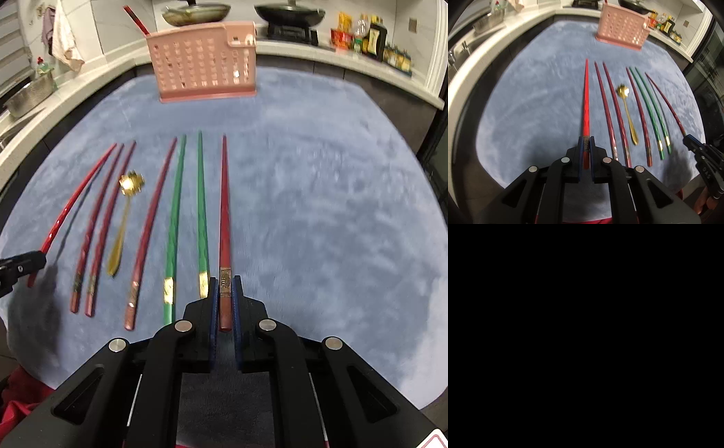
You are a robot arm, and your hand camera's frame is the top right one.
**Question:** What is the Euclidean distance between the bright red chopstick located at 586,103 and the gold flower-bowl spoon located at 627,112?
**Answer:** roughly 8.1 cm

**Question:** Which is more close to camera, the surface at 573,44 or the bright red chopstick located at 586,103?
**Answer:** the bright red chopstick located at 586,103

**Question:** From the camera, how far is the surface at 551,157?
**Answer:** roughly 13.9 cm

